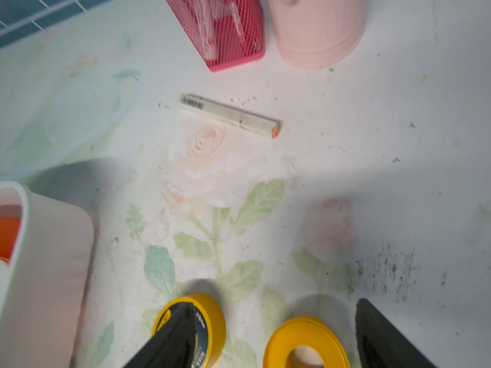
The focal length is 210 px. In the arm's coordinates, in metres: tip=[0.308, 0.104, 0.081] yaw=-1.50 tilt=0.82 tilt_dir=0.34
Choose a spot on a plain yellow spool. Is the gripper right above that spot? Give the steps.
Plain yellow spool: at (307, 342)
Where the gripper would land: (296, 290)
Error right in the image ≈ 0.008 m
Error up in the image ≈ -0.028 m
Image right, in the arm's axes = (cos(yaw), sin(yaw)) = (cos(-1.50), sin(-1.50)) = (0.071, -0.997)
Image up, in the arm's axes = (-sin(yaw), cos(yaw)) = (0.997, 0.071)
Move = error right × image right + error up × image up = 0.008 × (0.071, -0.997) + (-0.028) × (0.997, 0.071) = (-0.027, -0.010) m
Goal = tip + move = (0.308, 0.104) + (-0.027, -0.010) = (0.281, 0.094) m
Distance to move = √((-0.027)² + (-0.010)²) = 0.029 m
Lined up (within 0.02 m)? 0.029 ≥ 0.02, so no
